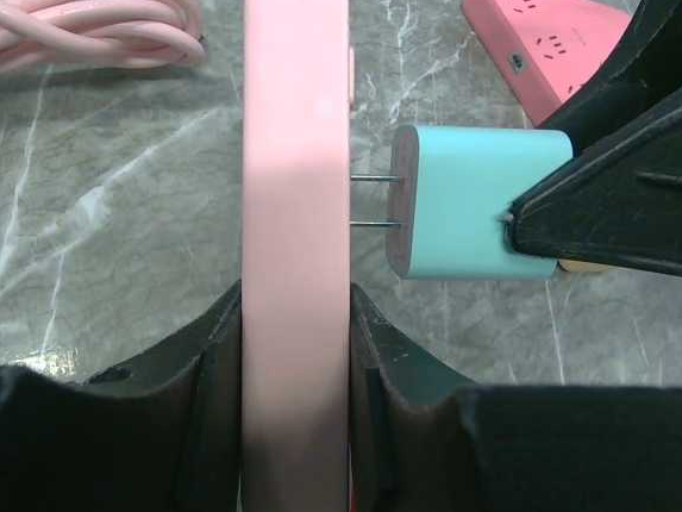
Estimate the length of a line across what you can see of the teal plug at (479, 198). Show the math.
Physical size ≈ 4.0 cm
Edge pixels: (476, 278), (482, 128)
Apparent size = sqrt((482 - 476)^2 + (278 - 128)^2) = 150 px
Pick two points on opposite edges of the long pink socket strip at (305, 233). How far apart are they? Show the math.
Physical size ≈ 2.6 cm
Edge pixels: (243, 233), (349, 233)
Apparent size = 349 - 243 = 106 px
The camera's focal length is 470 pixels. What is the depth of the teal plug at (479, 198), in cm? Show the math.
Depth = focal length * physical size / apparent size = 470 * 4.0 / 150 = 12.5 cm
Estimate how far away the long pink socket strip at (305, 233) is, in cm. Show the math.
Depth = focal length * physical size / apparent size = 470 * 2.6 / 106 = 11.5 cm
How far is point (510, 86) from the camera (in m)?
0.349
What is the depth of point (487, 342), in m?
0.250
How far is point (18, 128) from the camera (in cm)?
19.4
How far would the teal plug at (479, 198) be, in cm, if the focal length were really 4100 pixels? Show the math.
Depth = focal length * physical size / apparent size = 4100 * 4.0 / 150 = 109.3 cm
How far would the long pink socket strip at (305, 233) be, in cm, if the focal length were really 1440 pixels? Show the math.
Depth = focal length * physical size / apparent size = 1440 * 2.6 / 106 = 35.3 cm
